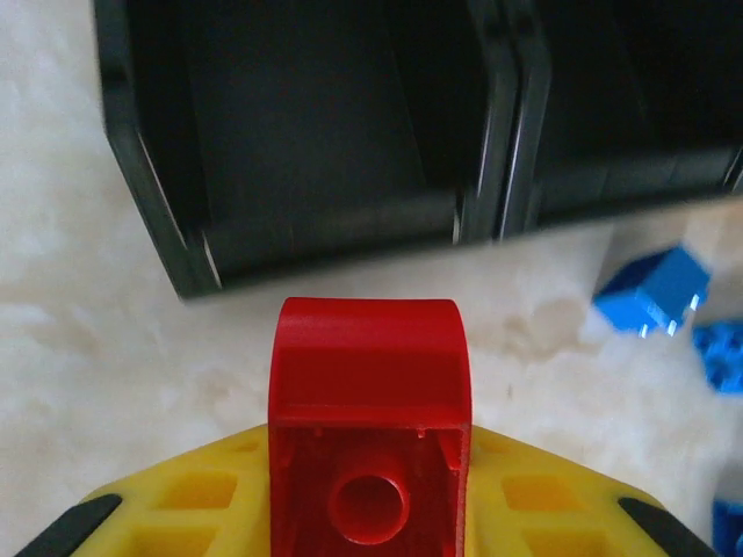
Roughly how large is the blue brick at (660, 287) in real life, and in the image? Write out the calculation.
Actual span ≈ 4.2 cm
Edges: (619, 329), (692, 256)
Span in the image = sqrt((692 - 619)^2 + (329 - 256)^2) = 103 px
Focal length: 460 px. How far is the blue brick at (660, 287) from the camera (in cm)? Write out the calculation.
Distance from the camera = focal length * actual span / span in the image = 460 * 4.2 / 103 = 18.8 cm
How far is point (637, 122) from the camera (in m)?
0.227
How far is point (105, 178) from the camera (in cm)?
19.8
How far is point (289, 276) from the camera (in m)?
0.169
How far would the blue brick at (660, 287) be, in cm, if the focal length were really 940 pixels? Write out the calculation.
Distance from the camera = focal length * actual span / span in the image = 940 * 4.2 / 103 = 38.3 cm
